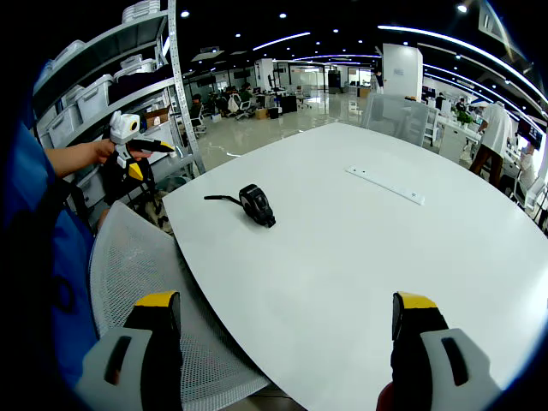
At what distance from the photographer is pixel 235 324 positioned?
0.872 ft

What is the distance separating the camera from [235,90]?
15.169 ft

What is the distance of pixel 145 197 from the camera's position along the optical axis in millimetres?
1070

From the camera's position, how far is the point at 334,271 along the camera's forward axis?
33.2 cm

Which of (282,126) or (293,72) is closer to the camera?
(282,126)

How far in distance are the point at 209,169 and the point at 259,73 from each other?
15.349 ft

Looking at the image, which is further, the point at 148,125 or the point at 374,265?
the point at 148,125

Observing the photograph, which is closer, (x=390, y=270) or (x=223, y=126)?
(x=390, y=270)

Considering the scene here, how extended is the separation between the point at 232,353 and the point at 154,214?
1.186m

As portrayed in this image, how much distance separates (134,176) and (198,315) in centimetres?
32.6

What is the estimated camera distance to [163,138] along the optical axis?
1063 mm

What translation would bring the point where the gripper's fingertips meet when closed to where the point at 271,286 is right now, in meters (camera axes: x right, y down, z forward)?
(-0.023, 0.082, 0.196)

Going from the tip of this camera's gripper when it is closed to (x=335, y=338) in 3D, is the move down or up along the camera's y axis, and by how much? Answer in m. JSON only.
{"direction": "down", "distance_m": 0.147}

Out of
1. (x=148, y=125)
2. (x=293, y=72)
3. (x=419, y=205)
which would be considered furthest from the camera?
(x=293, y=72)

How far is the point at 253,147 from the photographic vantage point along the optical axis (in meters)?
2.926

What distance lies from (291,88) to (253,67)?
5.648 feet

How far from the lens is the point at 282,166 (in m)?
0.673

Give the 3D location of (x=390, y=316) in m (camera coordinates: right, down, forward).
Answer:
(0.194, 0.189, 0.240)

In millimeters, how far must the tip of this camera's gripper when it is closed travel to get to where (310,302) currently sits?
199

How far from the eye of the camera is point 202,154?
10.090 ft

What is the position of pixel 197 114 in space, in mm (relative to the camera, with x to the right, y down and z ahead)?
(-2090, -2397, 3746)

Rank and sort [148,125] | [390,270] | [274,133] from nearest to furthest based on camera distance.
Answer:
[390,270] < [148,125] < [274,133]

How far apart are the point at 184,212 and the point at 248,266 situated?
315 millimetres

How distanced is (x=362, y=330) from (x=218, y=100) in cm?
617.0

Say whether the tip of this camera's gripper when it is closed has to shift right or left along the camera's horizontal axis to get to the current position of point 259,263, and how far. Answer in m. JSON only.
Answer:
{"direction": "left", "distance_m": 0.050}

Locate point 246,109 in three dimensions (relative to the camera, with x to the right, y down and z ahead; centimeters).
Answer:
(-100.0, -290.1, 458.8)

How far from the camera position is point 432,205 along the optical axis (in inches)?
16.90
